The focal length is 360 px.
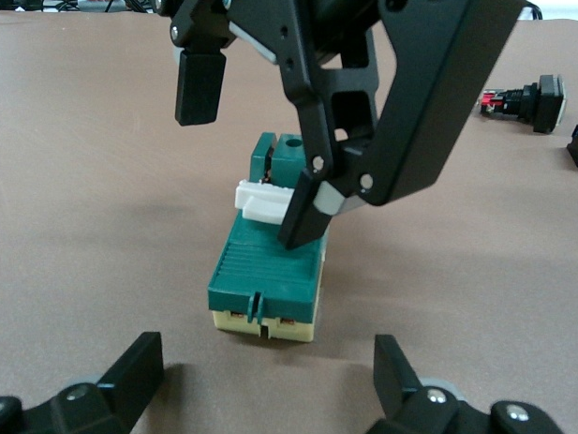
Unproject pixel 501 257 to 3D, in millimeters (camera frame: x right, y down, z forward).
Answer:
(116, 22, 197)

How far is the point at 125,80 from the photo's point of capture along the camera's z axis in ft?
1.34

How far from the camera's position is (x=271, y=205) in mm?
158

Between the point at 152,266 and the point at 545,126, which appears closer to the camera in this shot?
the point at 152,266

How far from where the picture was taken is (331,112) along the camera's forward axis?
0.409 ft

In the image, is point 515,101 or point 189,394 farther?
point 515,101

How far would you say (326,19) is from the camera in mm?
119

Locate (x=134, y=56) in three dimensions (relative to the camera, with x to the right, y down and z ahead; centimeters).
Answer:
(-20.1, -20.9, 47.1)

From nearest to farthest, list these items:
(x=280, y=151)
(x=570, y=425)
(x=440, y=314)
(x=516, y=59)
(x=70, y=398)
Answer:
(x=70, y=398) → (x=570, y=425) → (x=440, y=314) → (x=280, y=151) → (x=516, y=59)

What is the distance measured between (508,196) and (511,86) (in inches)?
8.54

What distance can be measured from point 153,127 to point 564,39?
0.58 meters

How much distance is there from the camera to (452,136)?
11.5 centimetres

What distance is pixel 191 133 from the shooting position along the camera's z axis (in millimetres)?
309

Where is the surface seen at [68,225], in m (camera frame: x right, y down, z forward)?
(-0.133, 0.005, 0.219)

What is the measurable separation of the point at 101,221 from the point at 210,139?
4.55 inches

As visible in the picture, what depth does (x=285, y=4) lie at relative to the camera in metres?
0.12

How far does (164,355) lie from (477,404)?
127 millimetres

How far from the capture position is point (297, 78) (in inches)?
4.74

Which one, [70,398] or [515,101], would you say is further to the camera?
[515,101]

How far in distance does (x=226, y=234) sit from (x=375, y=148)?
12.2 cm

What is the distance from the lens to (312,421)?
0.437 ft

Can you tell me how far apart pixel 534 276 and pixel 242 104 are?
27.8 cm

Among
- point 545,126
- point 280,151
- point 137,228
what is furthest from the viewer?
point 545,126
